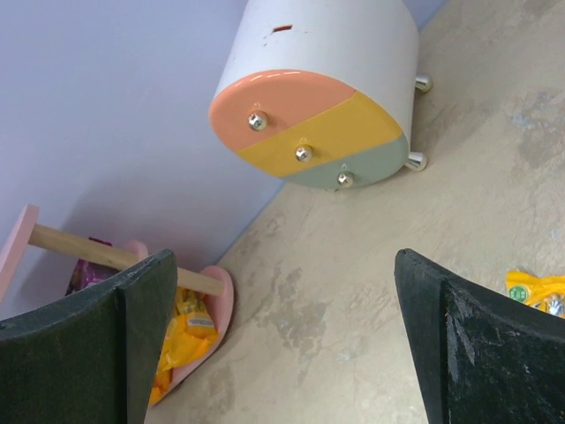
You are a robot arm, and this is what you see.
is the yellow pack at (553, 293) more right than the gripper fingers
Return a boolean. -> True
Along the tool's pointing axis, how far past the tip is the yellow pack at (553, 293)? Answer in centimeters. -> Around 7.0 cm to go.
